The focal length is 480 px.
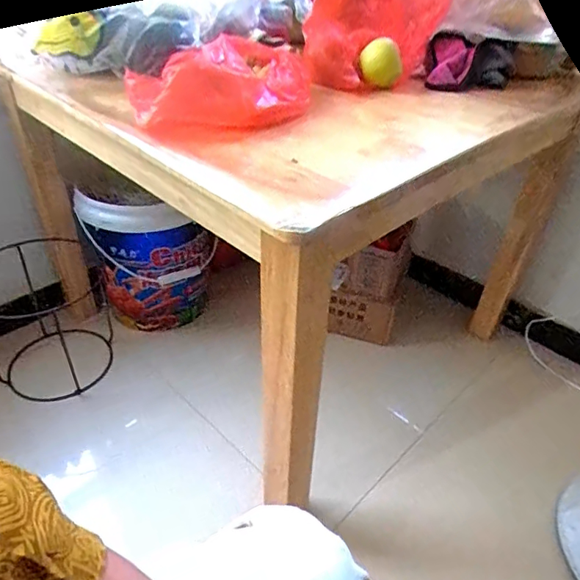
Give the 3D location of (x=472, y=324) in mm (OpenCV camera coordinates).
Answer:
(504, 94, 1333)

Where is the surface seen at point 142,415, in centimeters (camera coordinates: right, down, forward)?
(-44.2, 37.4, 144.5)

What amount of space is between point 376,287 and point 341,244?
747mm

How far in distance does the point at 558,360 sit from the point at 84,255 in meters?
1.237

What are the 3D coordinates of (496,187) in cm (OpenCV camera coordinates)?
(48.4, -24.0, 113.1)

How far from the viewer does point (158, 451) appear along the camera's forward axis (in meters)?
1.495

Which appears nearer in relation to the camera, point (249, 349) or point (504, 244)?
point (504, 244)

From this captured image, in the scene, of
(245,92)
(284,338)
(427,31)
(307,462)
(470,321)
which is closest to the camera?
(284,338)

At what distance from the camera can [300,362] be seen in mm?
614

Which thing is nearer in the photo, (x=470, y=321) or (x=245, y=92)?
(x=245, y=92)

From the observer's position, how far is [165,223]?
112.9cm

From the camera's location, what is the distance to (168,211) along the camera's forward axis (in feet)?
3.584

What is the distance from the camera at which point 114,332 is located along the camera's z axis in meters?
1.262

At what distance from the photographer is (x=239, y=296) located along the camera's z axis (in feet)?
4.432

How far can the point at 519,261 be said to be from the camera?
1.218 metres

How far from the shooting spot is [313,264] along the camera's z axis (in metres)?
0.496

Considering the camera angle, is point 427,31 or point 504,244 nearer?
point 427,31

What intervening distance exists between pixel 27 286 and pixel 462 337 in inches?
44.65

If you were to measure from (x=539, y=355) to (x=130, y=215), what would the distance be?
1106mm

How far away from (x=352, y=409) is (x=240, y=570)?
0.702 metres

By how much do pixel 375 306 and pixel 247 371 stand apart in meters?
0.454

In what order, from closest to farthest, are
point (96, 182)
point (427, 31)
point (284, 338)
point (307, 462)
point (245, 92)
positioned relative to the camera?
point (284, 338) → point (245, 92) → point (307, 462) → point (427, 31) → point (96, 182)

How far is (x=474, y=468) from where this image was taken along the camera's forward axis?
39.75 inches
